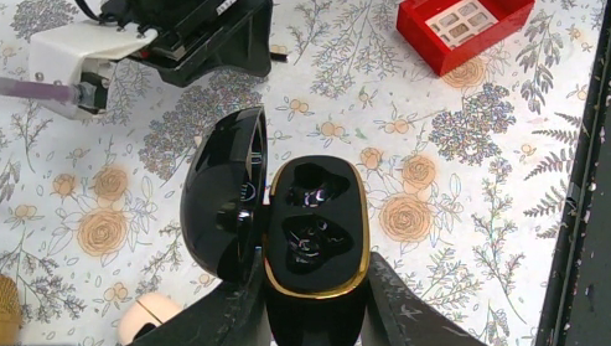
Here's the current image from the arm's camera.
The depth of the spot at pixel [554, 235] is 395 millimeters.
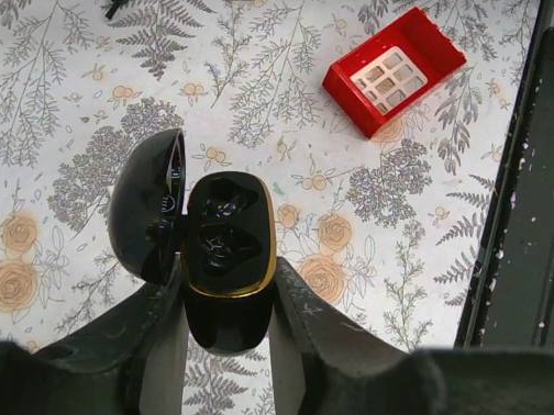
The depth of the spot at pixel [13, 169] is 364 millimeters.
